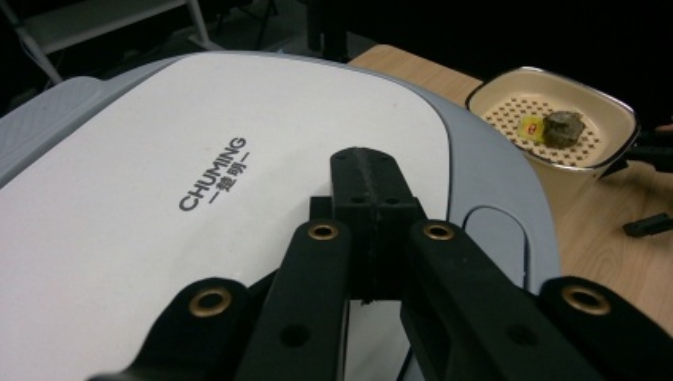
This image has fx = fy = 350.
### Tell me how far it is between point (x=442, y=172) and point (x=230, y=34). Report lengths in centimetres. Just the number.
231.5

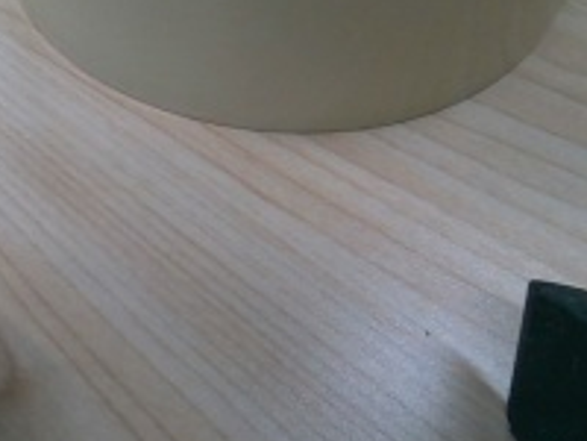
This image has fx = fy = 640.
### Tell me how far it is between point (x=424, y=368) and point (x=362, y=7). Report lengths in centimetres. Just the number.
5.9

